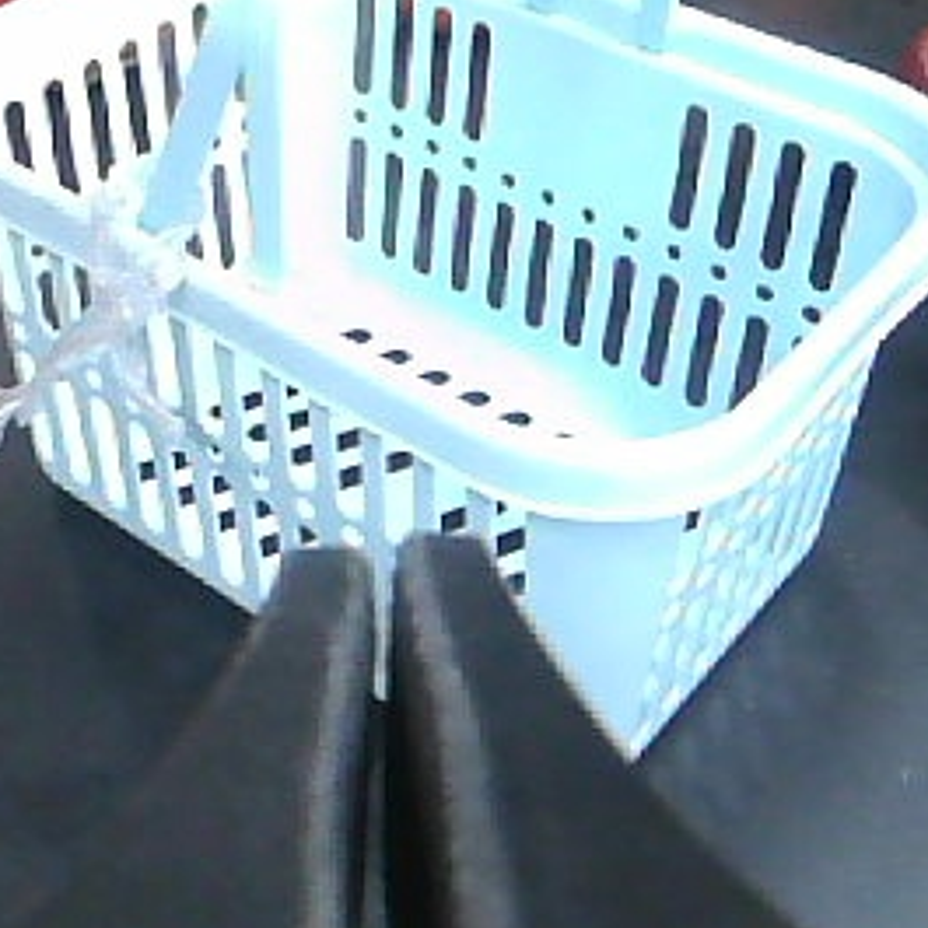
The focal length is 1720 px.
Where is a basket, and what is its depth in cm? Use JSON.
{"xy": [397, 225], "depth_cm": 64.3}
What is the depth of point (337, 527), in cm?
47.3
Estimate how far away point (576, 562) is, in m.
0.417
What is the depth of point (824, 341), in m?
0.406
